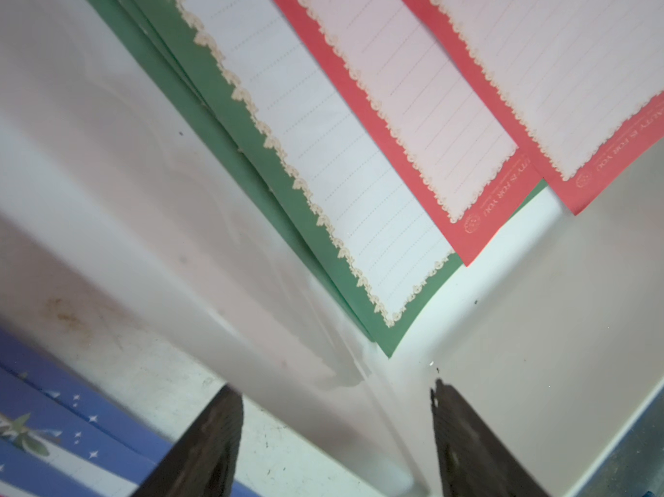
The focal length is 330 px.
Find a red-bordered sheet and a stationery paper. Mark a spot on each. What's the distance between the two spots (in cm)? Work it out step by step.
Red-bordered sheet: at (464, 169), depth ≈ 15.2 cm
Stationery paper: at (601, 36), depth ≈ 15.4 cm
Difference across the image ≈ 8.9 cm
Depth difference = 15.4 − 15.2 = 0.2 cm
Straight-line distance = √(difference across the image² + depth difference²) = √(8.9² + 0.2²) = 8.9 cm
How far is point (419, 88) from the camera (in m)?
0.13
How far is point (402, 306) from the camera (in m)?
0.16
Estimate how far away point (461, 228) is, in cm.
16.2
